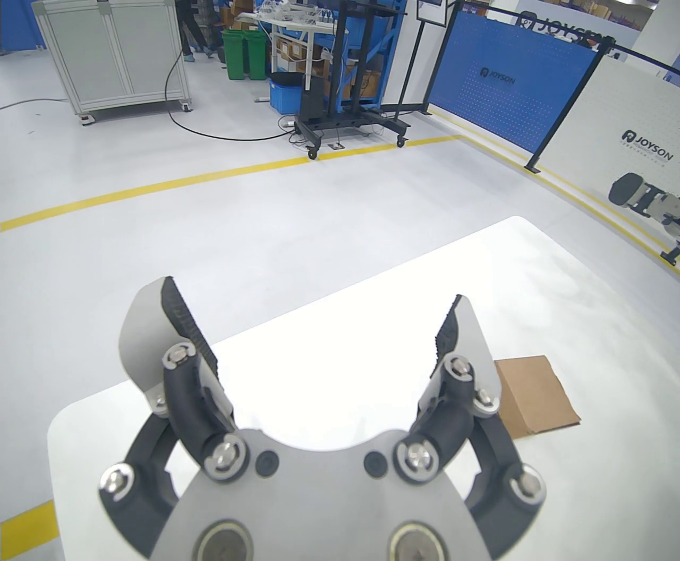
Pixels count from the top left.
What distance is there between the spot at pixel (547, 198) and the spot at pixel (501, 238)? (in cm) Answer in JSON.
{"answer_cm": 236.6}
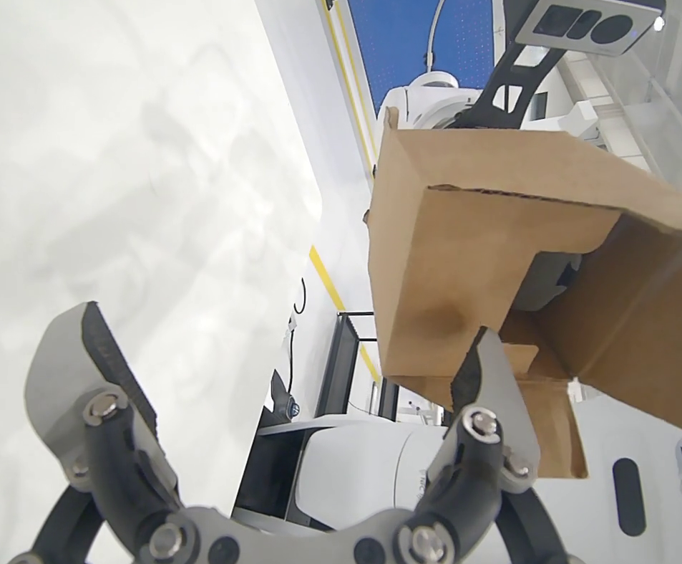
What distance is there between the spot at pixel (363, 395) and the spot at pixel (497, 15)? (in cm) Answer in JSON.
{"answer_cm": 285.4}
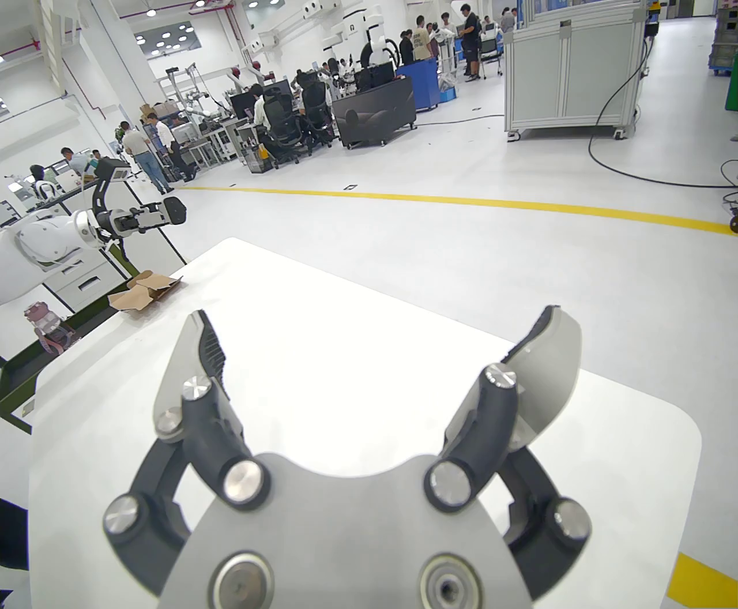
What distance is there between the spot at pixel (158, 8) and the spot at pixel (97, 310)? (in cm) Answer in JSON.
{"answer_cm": 687.3}
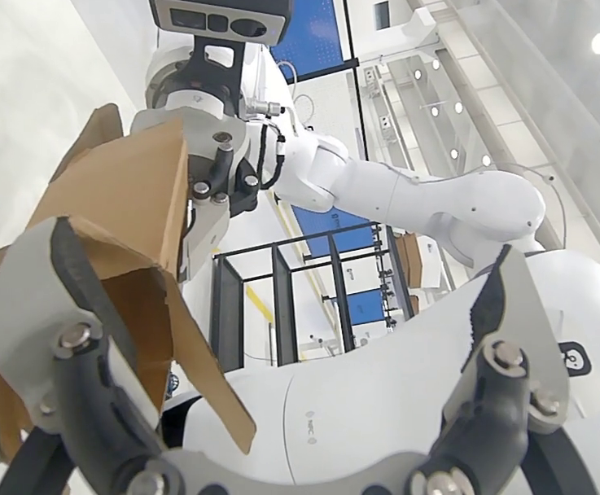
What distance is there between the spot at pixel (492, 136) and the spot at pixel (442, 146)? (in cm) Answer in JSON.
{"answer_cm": 79.6}
